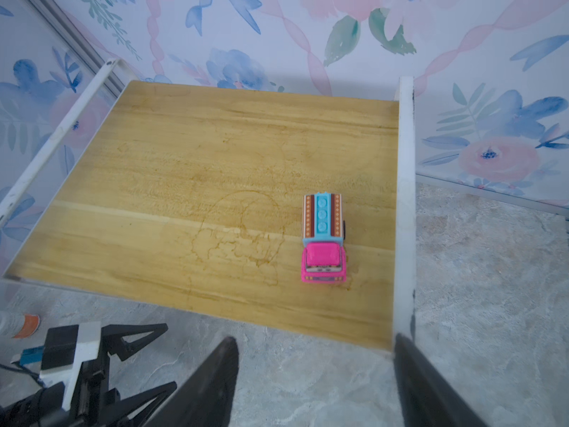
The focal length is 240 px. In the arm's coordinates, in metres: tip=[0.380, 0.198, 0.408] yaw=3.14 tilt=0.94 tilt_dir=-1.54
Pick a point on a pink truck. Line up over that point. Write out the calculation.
Pink truck: pixel (323, 263)
Where the gripper would land: (317, 347)
Offset right in the picture ≈ 0.005 m
Offset up in the picture ≈ 0.042 m
Picture right, in the arm's axes = (cos(yaw), sin(yaw)) = (cos(3.14), sin(3.14)) = (-1.000, 0.002)
Picture up, in the arm's axes = (-sin(yaw), cos(yaw)) = (-0.002, -1.000)
Move = offset right * picture right + offset up * picture up = 0.005 * (-1.000, 0.002) + 0.042 * (-0.002, -1.000) = (-0.005, -0.042) m
Target = tip + move = (0.380, 0.198) + (-0.005, -0.042) = (0.375, 0.156) m
Distance to move = sqrt((-0.005)^2 + (-0.042)^2) = 0.042 m
Lined up already (within 0.02 m)? 0.042 >= 0.02, so no
